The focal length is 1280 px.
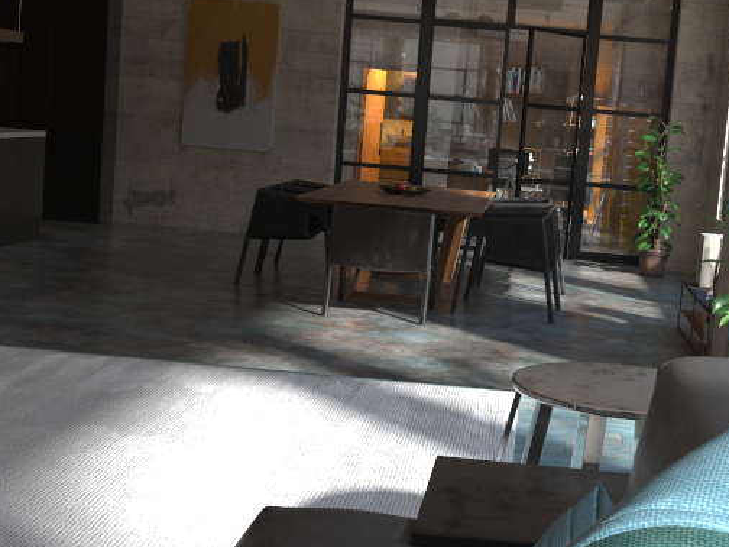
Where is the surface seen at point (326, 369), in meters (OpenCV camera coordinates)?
(-0.20, 0.52, 6.96)

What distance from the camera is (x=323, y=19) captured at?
1307 centimetres

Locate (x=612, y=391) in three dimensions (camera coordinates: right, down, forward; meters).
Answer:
(0.48, 0.23, 2.43)

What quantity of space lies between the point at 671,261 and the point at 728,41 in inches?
90.0

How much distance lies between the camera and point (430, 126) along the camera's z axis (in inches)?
523

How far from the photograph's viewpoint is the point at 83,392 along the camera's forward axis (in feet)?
13.7

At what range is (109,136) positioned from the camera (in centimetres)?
1330

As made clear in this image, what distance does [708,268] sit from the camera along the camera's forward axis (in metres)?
8.83

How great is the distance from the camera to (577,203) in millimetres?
13140

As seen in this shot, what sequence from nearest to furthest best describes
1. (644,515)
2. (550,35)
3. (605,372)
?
1. (644,515)
2. (605,372)
3. (550,35)

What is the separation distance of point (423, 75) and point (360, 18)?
0.87 metres

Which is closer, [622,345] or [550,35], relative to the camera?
[622,345]

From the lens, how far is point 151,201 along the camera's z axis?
13547mm

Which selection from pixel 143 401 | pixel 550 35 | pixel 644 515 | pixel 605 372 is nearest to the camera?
pixel 644 515

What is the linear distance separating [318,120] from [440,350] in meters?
5.93

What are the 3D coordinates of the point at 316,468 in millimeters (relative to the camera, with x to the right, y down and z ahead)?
(-128, 522, 3473)

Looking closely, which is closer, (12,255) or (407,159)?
(12,255)

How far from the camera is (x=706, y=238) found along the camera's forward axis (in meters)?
8.81

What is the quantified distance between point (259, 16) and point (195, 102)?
42.8 inches

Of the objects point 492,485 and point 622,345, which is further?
point 622,345

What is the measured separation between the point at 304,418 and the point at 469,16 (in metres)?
9.69

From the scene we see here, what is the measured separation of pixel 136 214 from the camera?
44.6 ft

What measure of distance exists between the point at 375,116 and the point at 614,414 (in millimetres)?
11249
